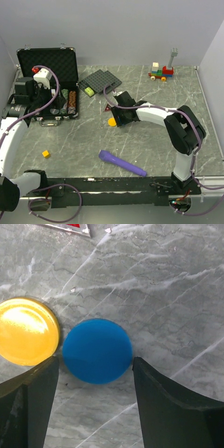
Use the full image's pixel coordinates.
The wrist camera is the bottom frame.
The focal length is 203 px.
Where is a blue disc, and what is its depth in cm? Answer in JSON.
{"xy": [97, 350], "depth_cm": 14.4}
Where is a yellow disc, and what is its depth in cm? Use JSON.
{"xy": [23, 330], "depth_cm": 14.0}
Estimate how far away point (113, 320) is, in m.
0.143
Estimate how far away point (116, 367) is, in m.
0.148
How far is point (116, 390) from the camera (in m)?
0.162
